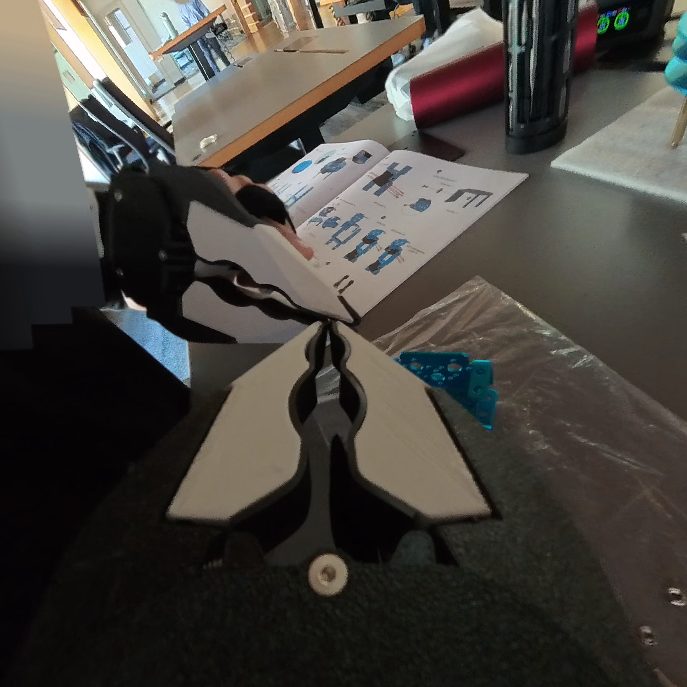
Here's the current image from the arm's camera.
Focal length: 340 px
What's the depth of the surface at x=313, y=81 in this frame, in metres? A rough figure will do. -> 0.94 metres
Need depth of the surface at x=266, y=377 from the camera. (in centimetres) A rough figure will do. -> 10 centimetres
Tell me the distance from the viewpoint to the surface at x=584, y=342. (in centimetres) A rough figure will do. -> 22 centimetres
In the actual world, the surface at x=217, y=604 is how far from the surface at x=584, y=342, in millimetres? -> 247 millimetres
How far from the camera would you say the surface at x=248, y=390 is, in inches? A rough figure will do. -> 4 inches
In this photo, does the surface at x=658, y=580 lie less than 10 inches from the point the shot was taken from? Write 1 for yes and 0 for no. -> 1
